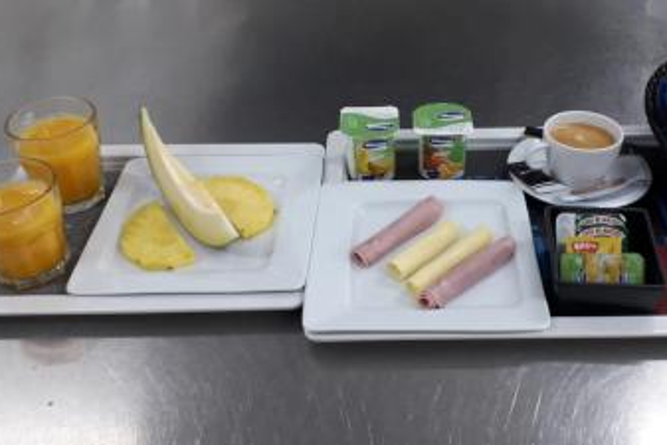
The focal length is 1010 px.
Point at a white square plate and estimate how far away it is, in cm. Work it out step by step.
Location: (210, 264)
Edge pixels: (76, 266), (315, 210)
Span in the image = sqrt((315 - 76)**2 + (266 - 210)**2) = 245 px
Actual span ~ 21.9 cm
Depth = focal length * actual span / span in the image = 1010 * 21.9 / 245 = 90.3 cm
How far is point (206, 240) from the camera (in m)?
0.91
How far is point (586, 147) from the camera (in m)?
0.97
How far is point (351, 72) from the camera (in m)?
1.24
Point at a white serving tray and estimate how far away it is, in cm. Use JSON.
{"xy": [62, 303], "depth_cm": 85.5}
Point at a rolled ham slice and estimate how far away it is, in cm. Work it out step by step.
Location: (398, 232)
Edge pixels: (355, 262), (440, 202)
Span in the image = sqrt((440 - 355)**2 + (262 - 202)**2) = 104 px
Actual span ~ 9.3 cm
Depth = focal length * actual span / span in the image = 1010 * 9.3 / 104 = 90.3 cm
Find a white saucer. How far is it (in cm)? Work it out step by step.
Location: (614, 173)
Edge pixels: (507, 161), (648, 186)
Span in the image = sqrt((648 - 507)**2 + (186 - 161)**2) = 143 px
Actual span ~ 14.2 cm
Depth = focal length * actual span / span in the image = 1010 * 14.2 / 143 = 100.3 cm
